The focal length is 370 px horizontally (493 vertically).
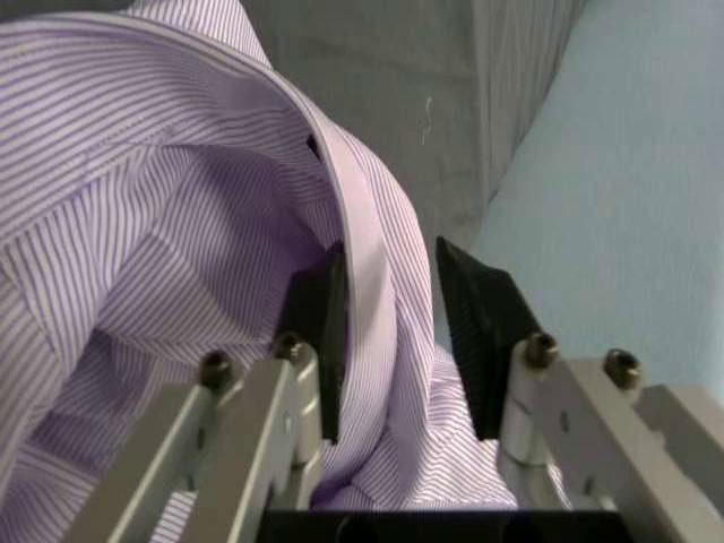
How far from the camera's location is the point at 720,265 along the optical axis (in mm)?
523

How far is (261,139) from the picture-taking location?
0.146m

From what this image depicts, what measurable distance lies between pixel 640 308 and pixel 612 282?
0.146 feet

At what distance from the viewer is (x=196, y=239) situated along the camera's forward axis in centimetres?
15.4

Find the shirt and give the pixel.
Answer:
(169, 227)

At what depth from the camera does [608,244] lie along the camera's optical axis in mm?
574

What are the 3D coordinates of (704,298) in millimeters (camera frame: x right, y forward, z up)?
(482, 505, -25)

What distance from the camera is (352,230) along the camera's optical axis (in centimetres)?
13.3

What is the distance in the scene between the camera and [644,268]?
0.545 m

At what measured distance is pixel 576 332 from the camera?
20.48 inches

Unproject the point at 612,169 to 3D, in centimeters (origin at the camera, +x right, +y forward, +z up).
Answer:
(45.2, 64.6, 14.0)

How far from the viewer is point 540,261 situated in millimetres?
592

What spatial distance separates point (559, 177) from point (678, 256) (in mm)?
200
